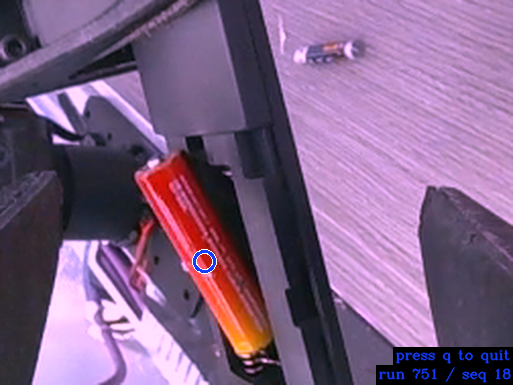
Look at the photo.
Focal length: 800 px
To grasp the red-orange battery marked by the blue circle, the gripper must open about 1.0 centimetres.
